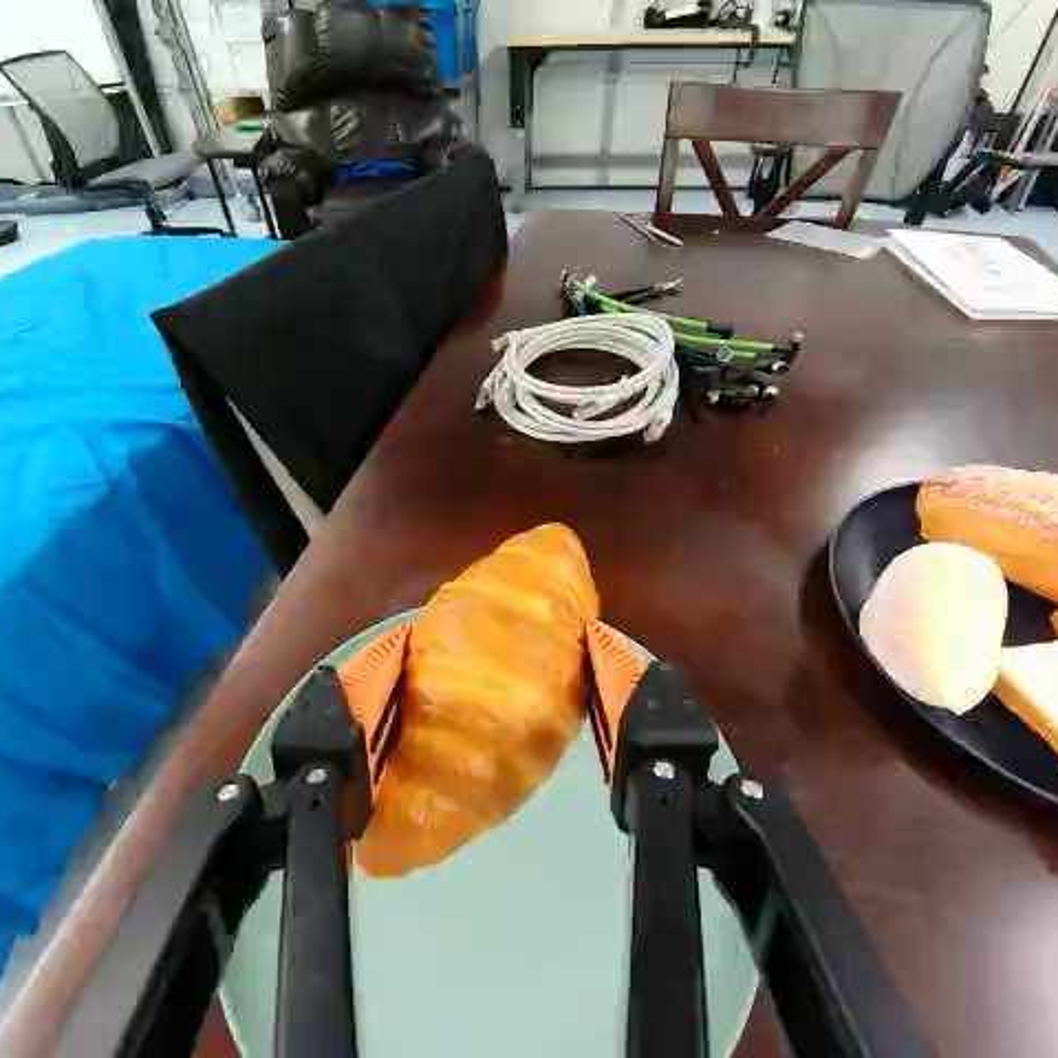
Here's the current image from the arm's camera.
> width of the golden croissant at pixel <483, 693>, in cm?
5.6
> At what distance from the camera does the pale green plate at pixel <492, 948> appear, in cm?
22.8
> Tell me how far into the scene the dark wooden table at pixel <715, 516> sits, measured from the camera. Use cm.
41.1
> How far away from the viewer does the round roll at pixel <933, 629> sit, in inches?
11.0
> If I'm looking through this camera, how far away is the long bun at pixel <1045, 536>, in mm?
311
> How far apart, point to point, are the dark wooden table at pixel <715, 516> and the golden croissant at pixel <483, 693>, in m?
0.320
